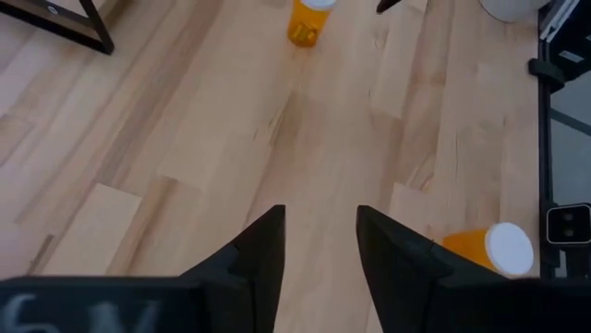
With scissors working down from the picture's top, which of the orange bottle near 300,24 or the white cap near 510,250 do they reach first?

the orange bottle

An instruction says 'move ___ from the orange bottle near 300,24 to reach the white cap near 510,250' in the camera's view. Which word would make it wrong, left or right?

left

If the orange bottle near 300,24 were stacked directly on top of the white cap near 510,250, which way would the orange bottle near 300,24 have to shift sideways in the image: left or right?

right

